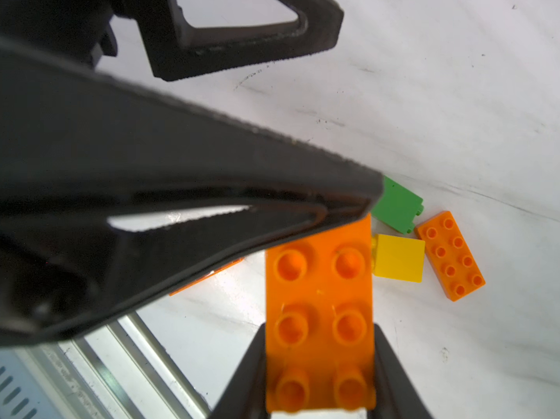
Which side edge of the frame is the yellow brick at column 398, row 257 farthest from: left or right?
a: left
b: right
a
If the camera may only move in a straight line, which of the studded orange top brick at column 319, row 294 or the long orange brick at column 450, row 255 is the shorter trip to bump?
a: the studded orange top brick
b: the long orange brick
a
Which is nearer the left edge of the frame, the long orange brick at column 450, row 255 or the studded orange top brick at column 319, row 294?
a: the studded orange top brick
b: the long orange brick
a
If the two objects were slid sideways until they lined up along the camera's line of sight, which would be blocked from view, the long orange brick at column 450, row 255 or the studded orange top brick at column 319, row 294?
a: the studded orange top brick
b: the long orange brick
b
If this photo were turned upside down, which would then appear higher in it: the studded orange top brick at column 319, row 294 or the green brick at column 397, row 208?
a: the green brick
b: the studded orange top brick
b
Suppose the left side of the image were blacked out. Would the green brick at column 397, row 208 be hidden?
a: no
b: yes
a
